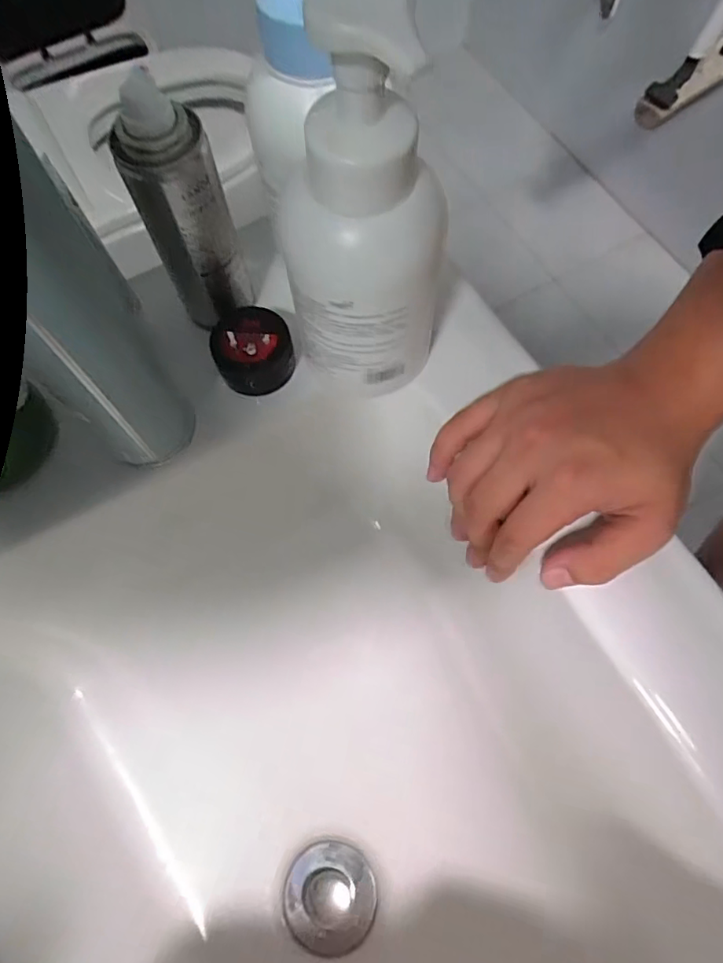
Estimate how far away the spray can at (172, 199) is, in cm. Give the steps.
Endpoints: (130, 70), (244, 306)
Actual size ≈ 13.8 cm
Apparent size = sqrt((244 - 130)^2 + (306 - 70)^2) = 262 px
Focal length ≈ 560 px
Depth = focal length * actual size / apparent size = 560 * 13.8 / 262 = 29.5 cm
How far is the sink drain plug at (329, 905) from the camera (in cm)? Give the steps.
Endpoints: (329, 837), (329, 959)
Actual size ≈ 8.1 cm
Apparent size = 959 - 837 = 122 px
Depth = focal length * actual size / apparent size = 560 * 8.1 / 122 = 37.2 cm
